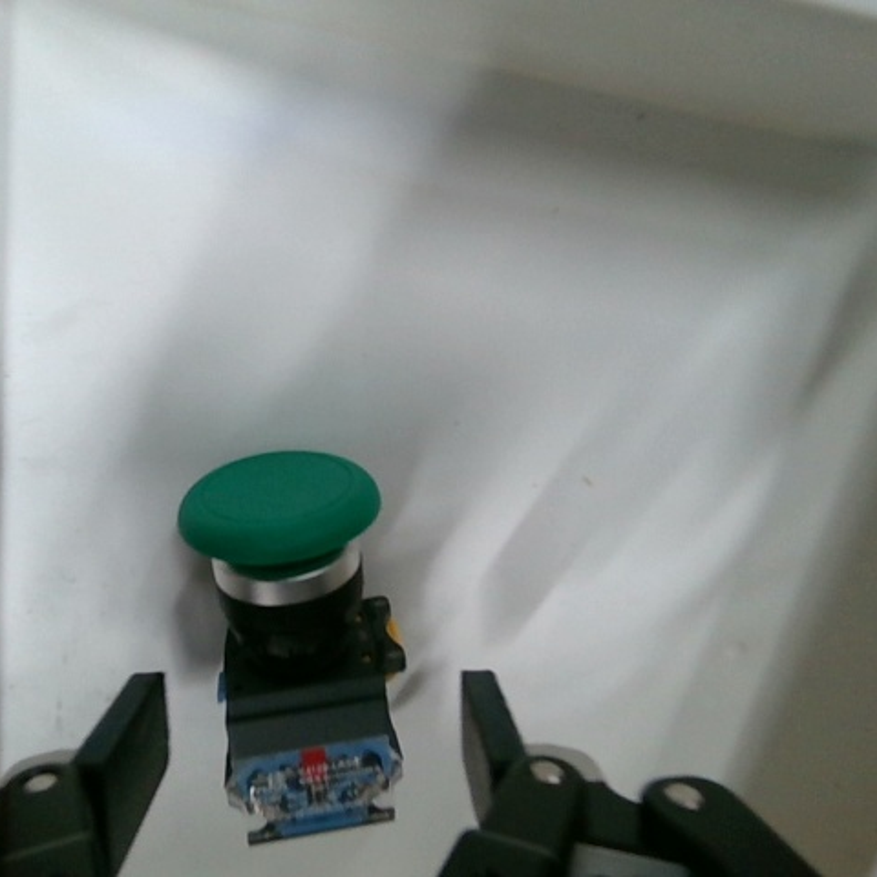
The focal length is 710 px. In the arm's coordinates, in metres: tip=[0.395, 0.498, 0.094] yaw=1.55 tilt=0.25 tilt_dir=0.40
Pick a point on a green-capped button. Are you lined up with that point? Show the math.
Green-capped button: at (274, 510)
Where the gripper would land: (312, 698)
Gap right in the image ≈ -0.006 m
Gap up in the image ≈ 0.052 m
Image right, in the arm's axes = (cos(yaw), sin(yaw)) = (cos(1.55), sin(1.55)) = (0.021, 1.000)
Image up, in the arm's axes = (-sin(yaw), cos(yaw)) = (-1.000, 0.021)
Move = gap right × image right + gap up × image up = -0.006 × (0.021, 1.000) + 0.052 × (-1.000, 0.021) = (-0.052, -0.005) m
Target = tip + move = (0.395, 0.498) + (-0.052, -0.005) = (0.343, 0.493) m
Distance to move = √((-0.052)² + (-0.005)²) = 0.052 m
Lined up (within 0.02 m)? 0.052 ≥ 0.02, so no
